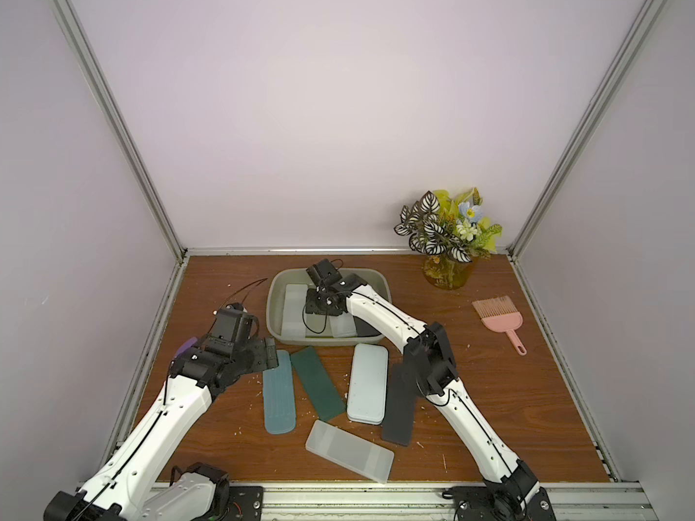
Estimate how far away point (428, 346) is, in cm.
72.0
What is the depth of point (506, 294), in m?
1.10
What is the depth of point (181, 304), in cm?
111.0
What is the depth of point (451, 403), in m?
0.67
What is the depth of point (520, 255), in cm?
124.5
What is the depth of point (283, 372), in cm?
93.2
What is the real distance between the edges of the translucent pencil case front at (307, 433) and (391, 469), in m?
0.20
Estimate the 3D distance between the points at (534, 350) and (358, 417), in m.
0.54
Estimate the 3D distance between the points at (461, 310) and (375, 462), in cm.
52.7
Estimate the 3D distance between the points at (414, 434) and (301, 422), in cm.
27.5
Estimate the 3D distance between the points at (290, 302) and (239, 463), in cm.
45.3
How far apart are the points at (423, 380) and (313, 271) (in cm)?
36.0
